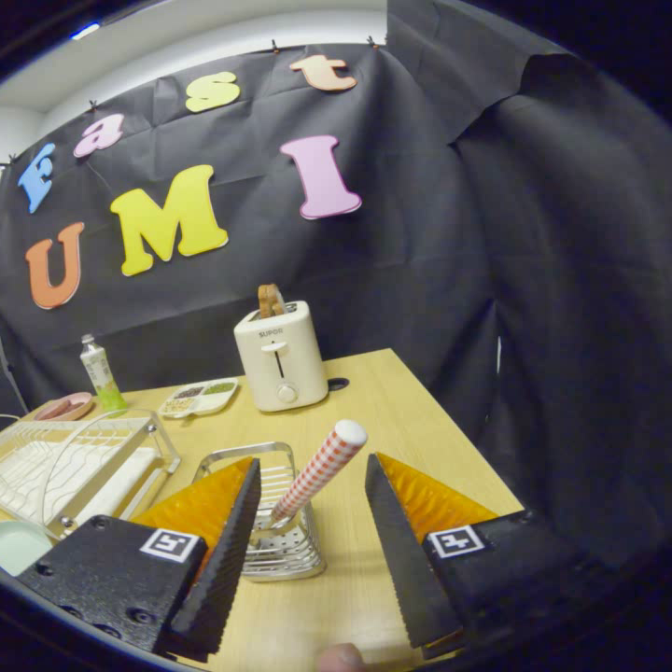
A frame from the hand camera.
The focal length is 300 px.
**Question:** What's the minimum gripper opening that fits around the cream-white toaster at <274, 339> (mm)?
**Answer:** Around 117 mm.

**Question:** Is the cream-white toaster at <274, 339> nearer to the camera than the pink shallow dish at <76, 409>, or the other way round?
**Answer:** The cream-white toaster.

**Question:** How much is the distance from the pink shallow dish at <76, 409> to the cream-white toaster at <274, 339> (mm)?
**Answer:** Around 603 mm.

